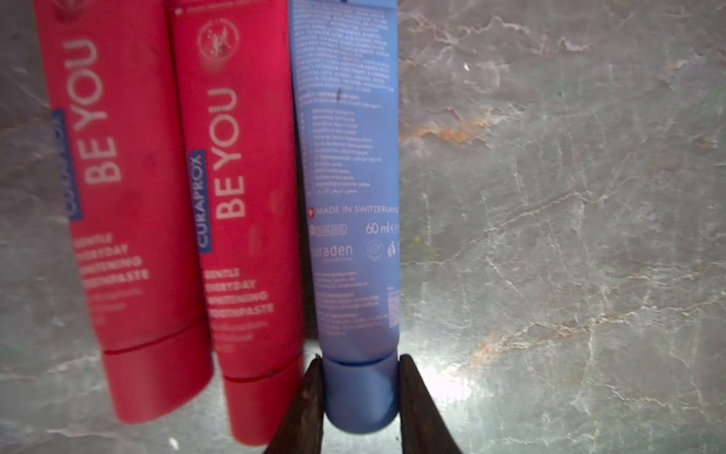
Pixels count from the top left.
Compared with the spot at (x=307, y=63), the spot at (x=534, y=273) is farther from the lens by forty-one millimetres.
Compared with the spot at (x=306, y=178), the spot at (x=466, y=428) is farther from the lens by thirty-nine millimetres.
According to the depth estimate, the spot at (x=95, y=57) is seventy-five millimetres from the camera.
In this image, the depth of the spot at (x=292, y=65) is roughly eighty-six millimetres.
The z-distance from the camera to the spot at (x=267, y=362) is eighty-six millimetres.
